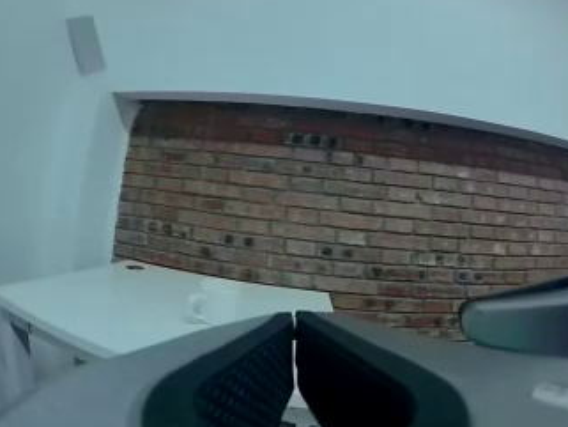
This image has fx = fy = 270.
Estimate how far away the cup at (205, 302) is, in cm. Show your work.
Real span ≈ 10.4 cm
Edges: (188, 302), (236, 302)
Span in pixels = 236 − 188 = 48 px
Distance = focal length × real span ÷ span in pixels = 270 × 10.4 ÷ 48 = 58.5 cm
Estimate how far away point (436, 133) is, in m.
0.952
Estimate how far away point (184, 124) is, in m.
1.024
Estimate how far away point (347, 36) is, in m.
0.857
